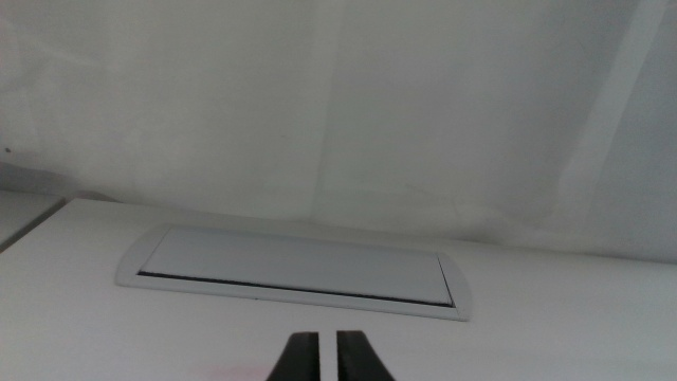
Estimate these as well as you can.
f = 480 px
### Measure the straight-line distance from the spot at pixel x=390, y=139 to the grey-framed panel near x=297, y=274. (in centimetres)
17.8 cm

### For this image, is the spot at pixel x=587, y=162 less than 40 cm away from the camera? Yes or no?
No

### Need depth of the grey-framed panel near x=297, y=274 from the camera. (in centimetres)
46.8 cm

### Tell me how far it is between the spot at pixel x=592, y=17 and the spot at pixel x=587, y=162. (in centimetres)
15.8 cm

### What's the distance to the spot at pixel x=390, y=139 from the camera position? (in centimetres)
52.3 cm

